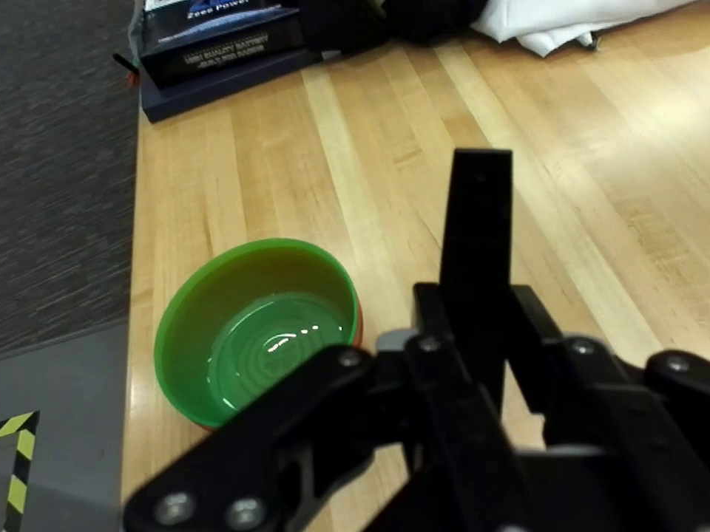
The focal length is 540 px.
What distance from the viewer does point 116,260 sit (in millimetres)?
1917

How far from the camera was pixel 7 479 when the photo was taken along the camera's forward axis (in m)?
1.503

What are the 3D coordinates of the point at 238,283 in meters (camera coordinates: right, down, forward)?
(-0.075, 0.011, 0.352)

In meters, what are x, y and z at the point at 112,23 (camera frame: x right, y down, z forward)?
(-1.336, -1.345, 3.067)

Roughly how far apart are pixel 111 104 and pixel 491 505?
2.846m

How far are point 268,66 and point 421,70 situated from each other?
152 millimetres

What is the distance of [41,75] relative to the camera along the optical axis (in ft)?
9.619

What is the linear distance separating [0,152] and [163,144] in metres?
2.493

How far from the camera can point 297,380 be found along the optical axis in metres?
0.110

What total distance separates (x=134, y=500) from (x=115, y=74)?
119.02 inches

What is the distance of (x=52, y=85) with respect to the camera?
283.2 centimetres

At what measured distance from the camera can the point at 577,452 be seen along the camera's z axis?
93mm

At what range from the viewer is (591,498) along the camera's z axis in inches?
3.24

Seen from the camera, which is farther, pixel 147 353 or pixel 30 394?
pixel 30 394

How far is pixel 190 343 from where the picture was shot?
339 mm

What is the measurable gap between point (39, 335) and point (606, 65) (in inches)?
72.82

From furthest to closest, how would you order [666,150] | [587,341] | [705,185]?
[666,150] → [705,185] → [587,341]

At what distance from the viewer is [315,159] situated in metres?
0.499

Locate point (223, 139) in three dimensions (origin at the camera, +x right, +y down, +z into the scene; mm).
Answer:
(-131, -128, 552)

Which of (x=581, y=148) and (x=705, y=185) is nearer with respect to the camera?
(x=705, y=185)

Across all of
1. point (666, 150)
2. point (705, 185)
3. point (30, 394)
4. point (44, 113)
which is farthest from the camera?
point (44, 113)

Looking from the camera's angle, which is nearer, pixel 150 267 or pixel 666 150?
pixel 666 150

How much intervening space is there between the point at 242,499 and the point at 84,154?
8.523 feet
